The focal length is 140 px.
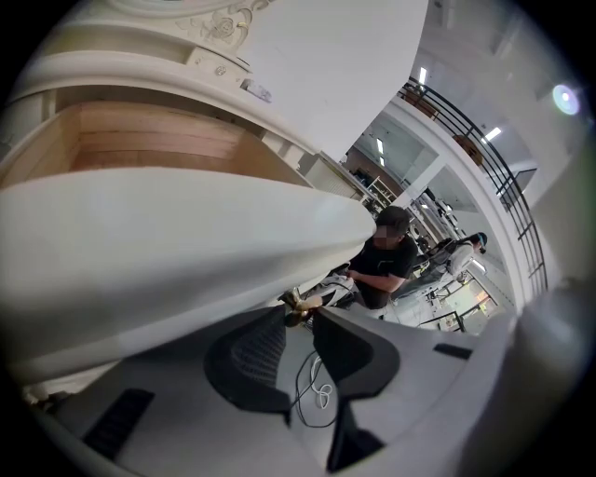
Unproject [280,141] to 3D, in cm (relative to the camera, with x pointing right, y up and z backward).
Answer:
(-3.6, 23.0, -28.6)

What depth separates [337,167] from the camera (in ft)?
2.202

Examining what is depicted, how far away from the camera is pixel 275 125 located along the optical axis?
0.189 meters

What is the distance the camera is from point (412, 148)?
284.5 cm

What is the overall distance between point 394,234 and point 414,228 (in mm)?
2943

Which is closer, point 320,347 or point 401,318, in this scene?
point 320,347

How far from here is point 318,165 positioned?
82.1 centimetres

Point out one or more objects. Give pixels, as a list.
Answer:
- small brass knob (296,301)

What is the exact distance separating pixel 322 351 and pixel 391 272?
0.906 m

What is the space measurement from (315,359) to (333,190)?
1033 millimetres

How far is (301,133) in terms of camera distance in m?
0.249

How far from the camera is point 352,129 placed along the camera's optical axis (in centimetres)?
105.5

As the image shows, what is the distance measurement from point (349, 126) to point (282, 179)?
1.317m

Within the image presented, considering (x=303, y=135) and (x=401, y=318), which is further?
(x=401, y=318)

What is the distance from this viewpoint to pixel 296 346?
70.9cm

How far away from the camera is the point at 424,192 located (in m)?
2.263

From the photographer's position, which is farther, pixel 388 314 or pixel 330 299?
pixel 388 314

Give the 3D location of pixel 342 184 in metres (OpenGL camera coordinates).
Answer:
(0.263, 0.315, -0.753)
